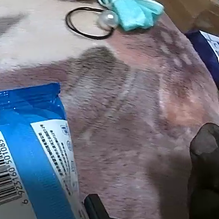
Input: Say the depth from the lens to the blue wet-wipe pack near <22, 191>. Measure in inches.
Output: about 3.1 in
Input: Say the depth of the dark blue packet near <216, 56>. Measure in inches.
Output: about 12.4 in
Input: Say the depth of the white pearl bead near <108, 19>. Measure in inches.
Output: about 10.0 in
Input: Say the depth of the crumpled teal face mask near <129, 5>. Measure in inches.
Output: about 10.2 in
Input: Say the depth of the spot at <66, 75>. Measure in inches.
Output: about 8.4 in
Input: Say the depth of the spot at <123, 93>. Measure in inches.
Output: about 9.0 in
